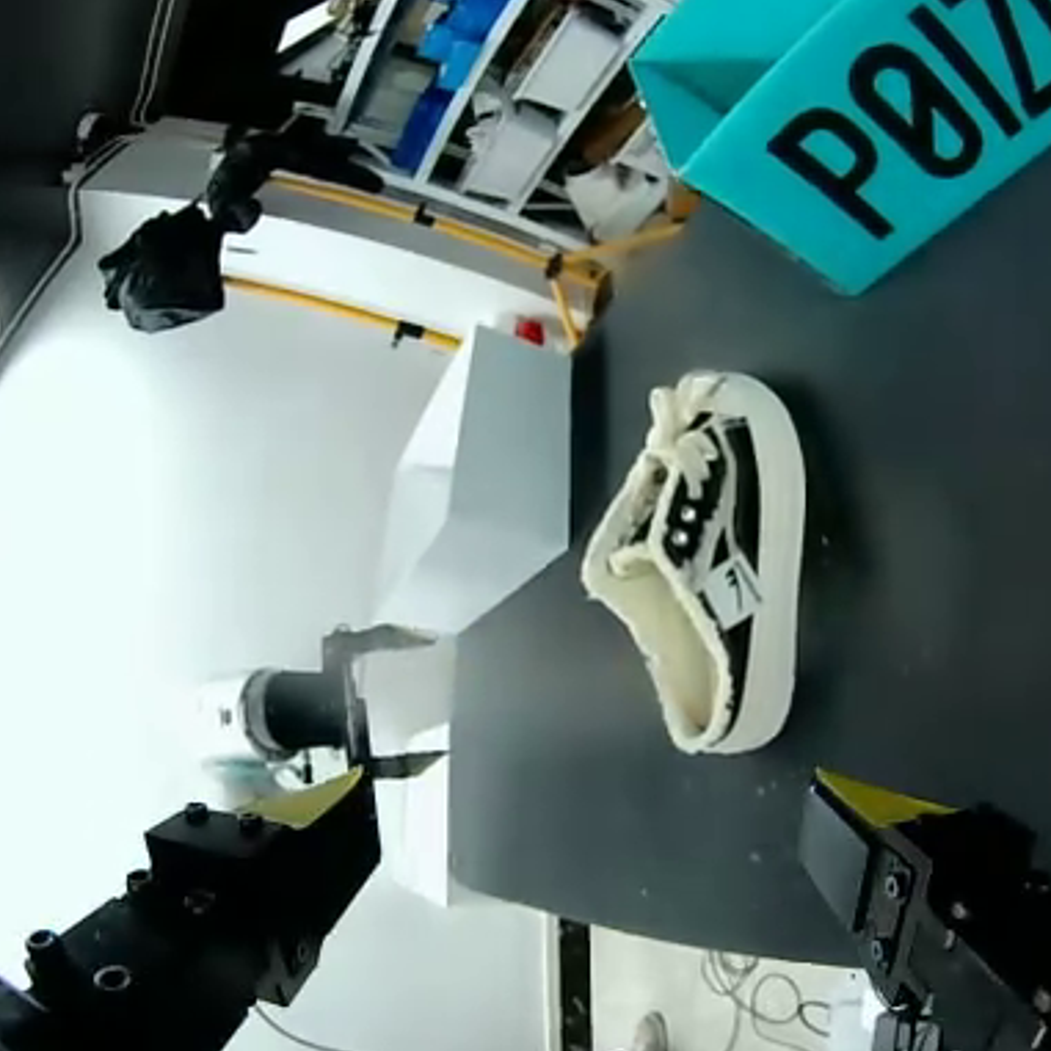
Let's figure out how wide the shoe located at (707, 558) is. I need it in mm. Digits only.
140
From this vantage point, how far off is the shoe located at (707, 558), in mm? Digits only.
329
